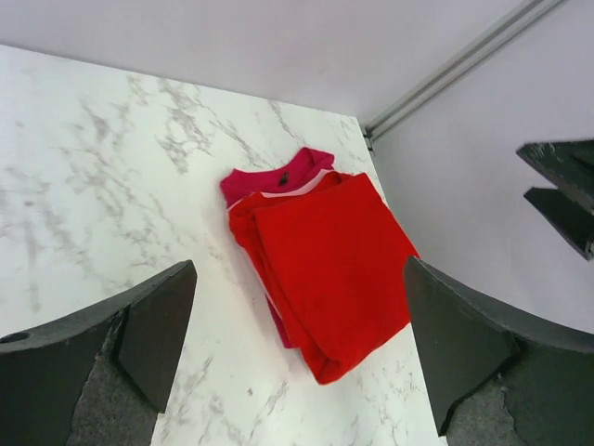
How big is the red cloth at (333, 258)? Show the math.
True size: about 19.0 cm
Edges: (300, 197), (379, 344)
Size in pixels = sqrt((379 - 300)^2 + (344 - 197)^2) = 167 px
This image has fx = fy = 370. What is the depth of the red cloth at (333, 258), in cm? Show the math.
Depth = focal length * true size / size in pixels = 370 * 19.0 / 167 = 42.1 cm
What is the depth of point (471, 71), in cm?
58.6
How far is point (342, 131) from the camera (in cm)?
64.9
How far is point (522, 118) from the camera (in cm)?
53.2
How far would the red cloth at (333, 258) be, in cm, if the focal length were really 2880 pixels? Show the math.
Depth = focal length * true size / size in pixels = 2880 * 19.0 / 167 = 327.7 cm
